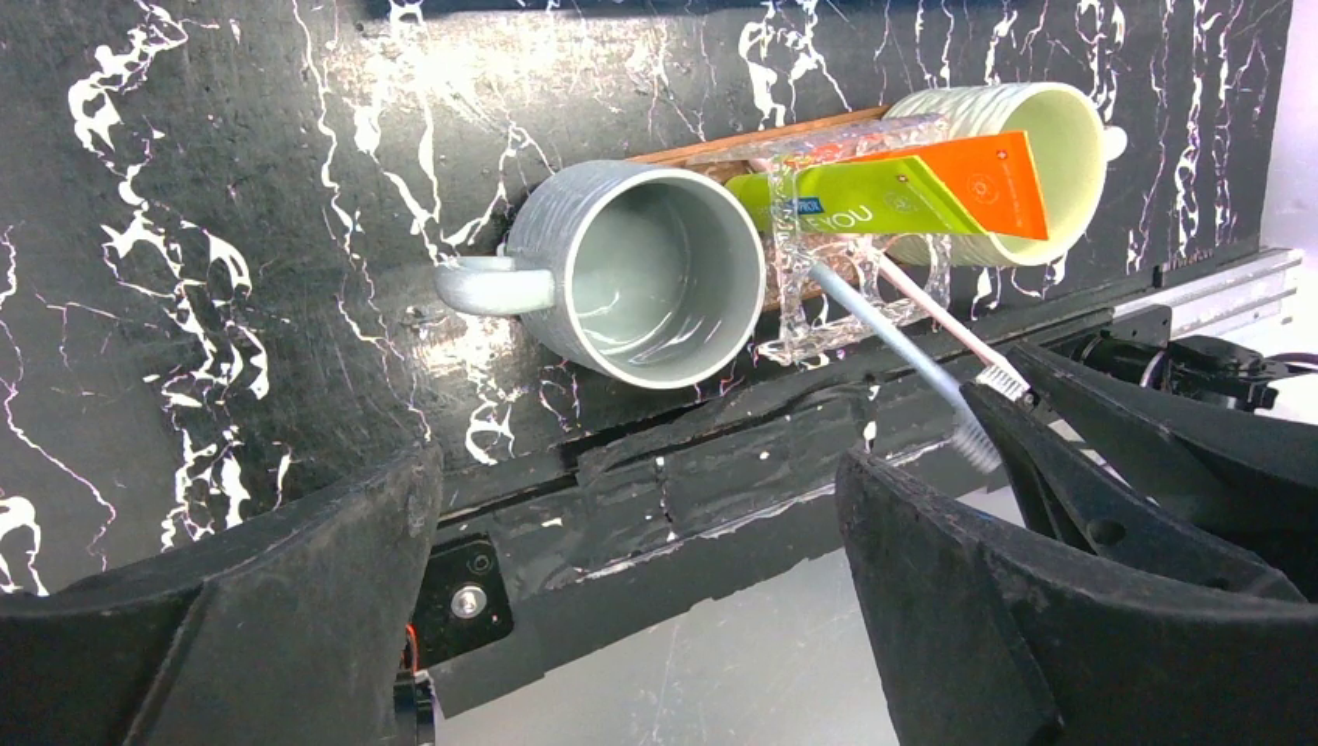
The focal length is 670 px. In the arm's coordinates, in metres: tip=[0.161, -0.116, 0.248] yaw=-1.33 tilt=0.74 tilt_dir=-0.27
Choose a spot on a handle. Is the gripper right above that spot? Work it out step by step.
Handle: at (487, 288)
Where the gripper would land: (461, 314)
Gap right in the image ≈ -0.005 m, after correcting for the viewing angle (in raw pixels, the point is right of the landing spot)
Gap up in the image ≈ 0.025 m
Image right, in the arm's axes = (cos(yaw), sin(yaw)) = (cos(-1.33), sin(-1.33)) = (0.238, -0.971)
Image up, in the arm's axes = (-sin(yaw), cos(yaw)) = (0.971, 0.238)
Move = gap right × image right + gap up × image up = -0.005 × (0.238, -0.971) + 0.025 × (0.971, 0.238) = (0.023, 0.011) m
Target = tip + move = (0.161, -0.116) + (0.023, 0.011) = (0.184, -0.105) m
Distance to move = √(0.023² + 0.011²) = 0.025 m
Lined up (within 0.02 m)? 0.025 ≥ 0.02, so no
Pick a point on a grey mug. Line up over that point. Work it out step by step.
Grey mug: at (624, 272)
Where the gripper would land: (461, 314)
Gap right in the image ≈ 0.086 m
Gap up in the image ≈ 0.020 m
Image right, in the arm's axes = (cos(yaw), sin(yaw)) = (cos(-1.33), sin(-1.33)) = (0.238, -0.971)
Image up, in the arm's axes = (-sin(yaw), cos(yaw)) = (0.971, 0.238)
Move = gap right × image right + gap up × image up = 0.086 × (0.238, -0.971) + 0.020 × (0.971, 0.238) = (0.040, -0.079) m
Target = tip + move = (0.161, -0.116) + (0.040, -0.079) = (0.201, -0.195) m
Distance to move = √(0.040² + (-0.079)²) = 0.089 m
Already lined up (within 0.02 m)? 0.089 ≥ 0.02, so no
